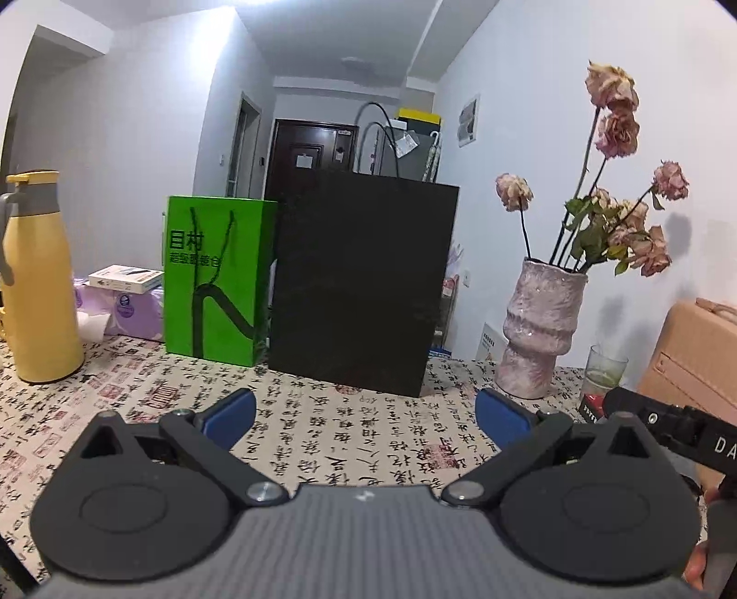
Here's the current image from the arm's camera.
From where this photo was taken, how far away is pixel (272,91), in feet?
13

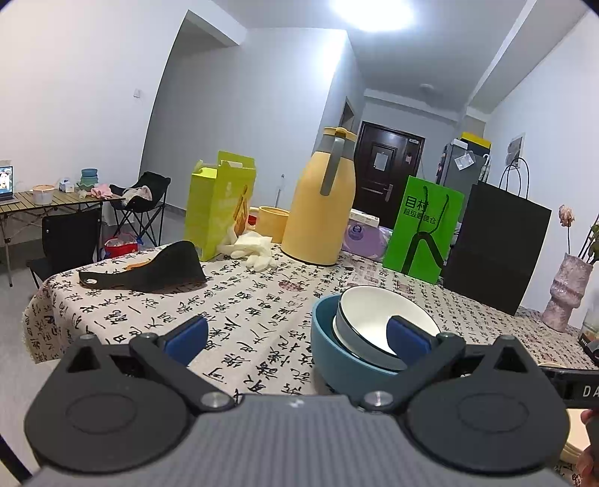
From where this photo was taken, how far away is pixel (152,239), in feet?
8

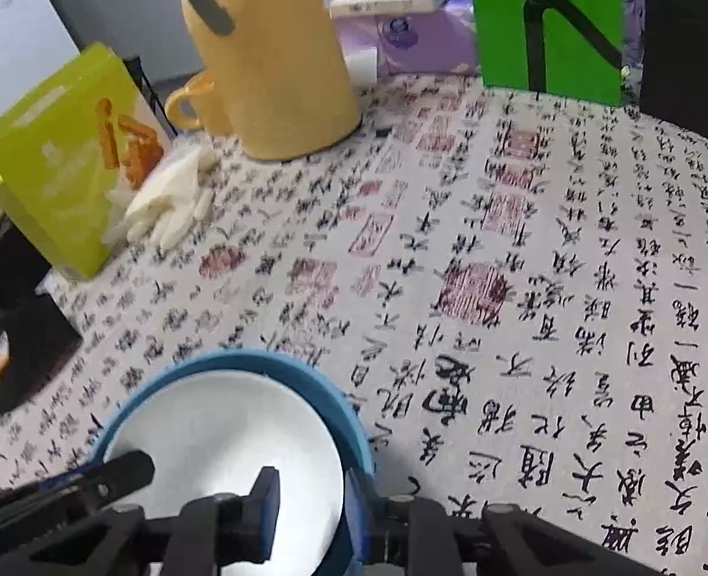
From where this photo was taken, how far away is pixel (1,90), in feet?
6

